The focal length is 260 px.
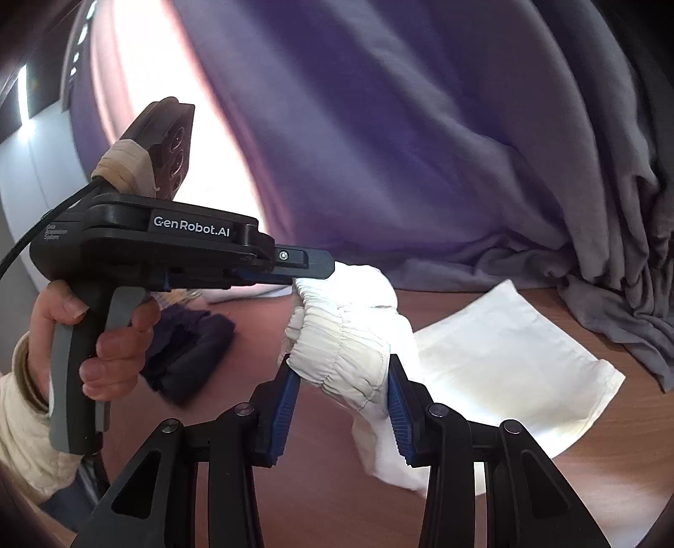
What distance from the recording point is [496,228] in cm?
31.6

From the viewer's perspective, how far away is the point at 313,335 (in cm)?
10.9

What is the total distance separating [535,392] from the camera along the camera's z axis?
0.613 ft

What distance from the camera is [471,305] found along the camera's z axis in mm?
310

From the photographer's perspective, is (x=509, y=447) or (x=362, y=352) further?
(x=362, y=352)

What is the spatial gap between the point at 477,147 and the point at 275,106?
0.234 meters

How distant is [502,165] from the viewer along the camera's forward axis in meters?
0.199

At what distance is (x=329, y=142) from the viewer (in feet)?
0.939

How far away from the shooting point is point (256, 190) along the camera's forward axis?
46.0 cm

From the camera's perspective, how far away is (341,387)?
0.356 feet

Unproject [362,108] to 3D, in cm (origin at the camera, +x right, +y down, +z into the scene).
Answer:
(2.9, -21.1, 25.8)

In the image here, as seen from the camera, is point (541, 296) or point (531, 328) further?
point (541, 296)

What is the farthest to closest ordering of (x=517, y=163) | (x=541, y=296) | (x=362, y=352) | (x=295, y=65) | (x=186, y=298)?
(x=186, y=298), (x=541, y=296), (x=295, y=65), (x=517, y=163), (x=362, y=352)

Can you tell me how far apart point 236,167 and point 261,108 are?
7.77 inches

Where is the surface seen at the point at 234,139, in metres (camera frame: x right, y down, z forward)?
(-0.191, -0.271, 0.400)

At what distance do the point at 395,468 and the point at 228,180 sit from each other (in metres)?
0.500

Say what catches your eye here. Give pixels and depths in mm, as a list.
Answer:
- dark folded garment [185,350]: 398 mm

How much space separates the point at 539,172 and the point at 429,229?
18.4cm
